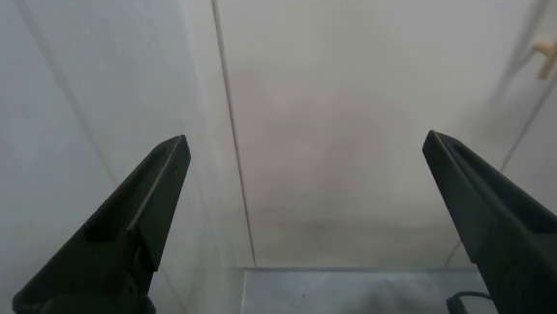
Is the spot at pixel (246, 292) nearer the camera than the spot at pixel (282, 63), or is it the reverse?
=> The spot at pixel (282, 63), by the look of it.
Determine whether the spot at pixel (444, 267) is positioned farther from the camera than the spot at pixel (248, 72).
=> yes
Let me know the depth of the spot at pixel (325, 10). Measure in centimeters.
=> The spot at pixel (325, 10) sits about 43.6 centimeters away.
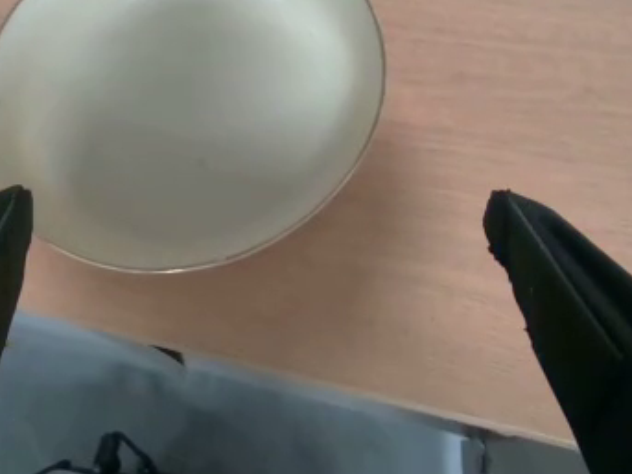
Let me know the depth of the spot at pixel (332, 449). Measure in centimeters.
=> The spot at pixel (332, 449) sits about 92.1 centimeters away.
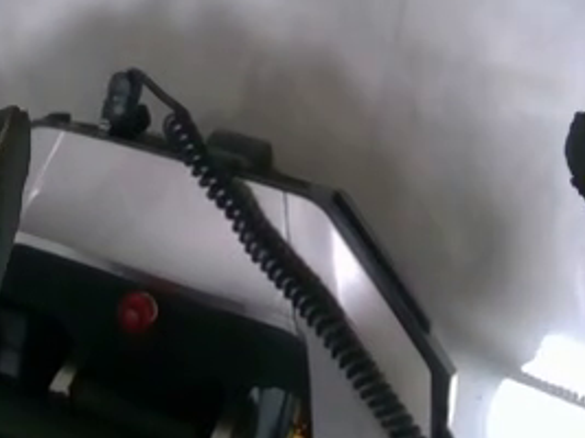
Let me know the depth of the spot at pixel (268, 360). Measure in centimeters.
=> The spot at pixel (268, 360) sits about 51.3 centimeters away.
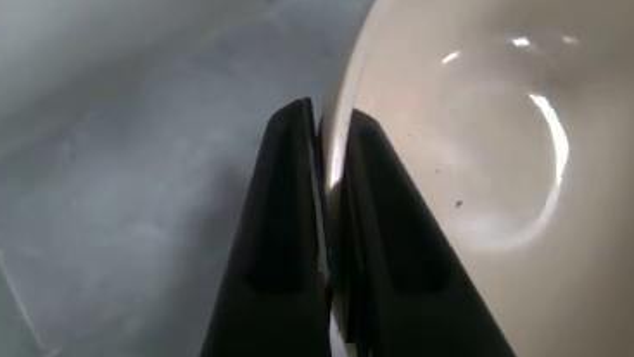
Let me know the depth of the bowl @ (560, 161). Measure in centimeters.
=> The bowl @ (560, 161) sits about 18.5 centimeters away.
